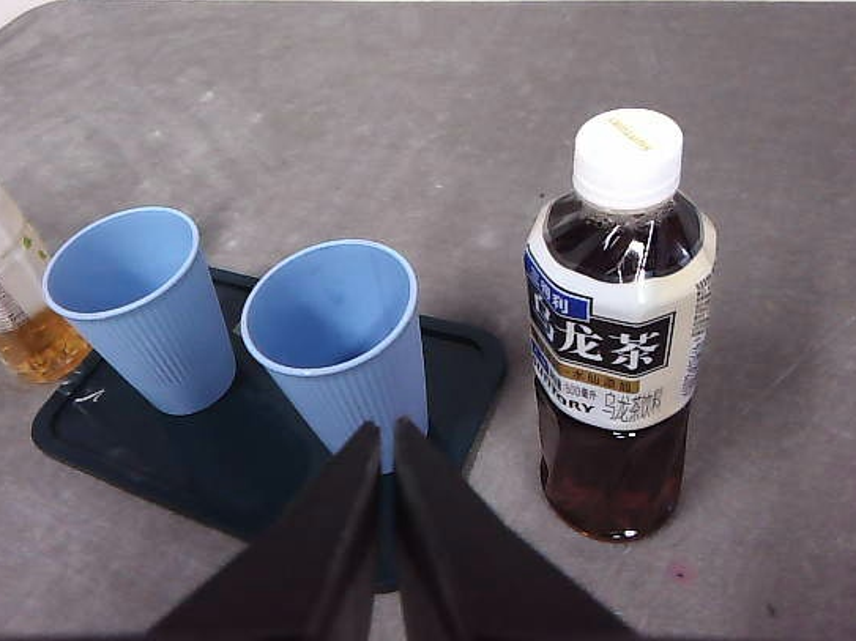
Test item: indicate whether the cap at (628, 148) is located left or right of the gripper.
Right
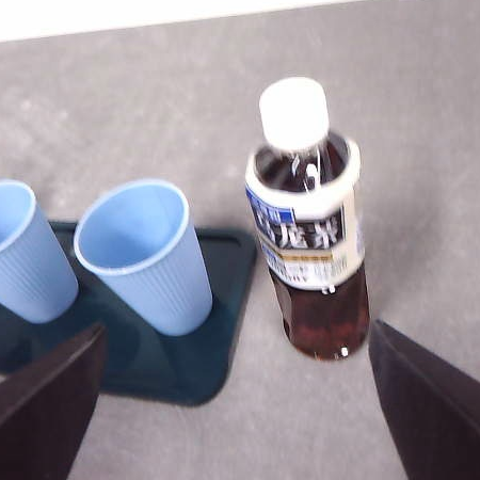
Test item: indicate whether the tray at (150, 365) is located left or right of the gripper.
Left
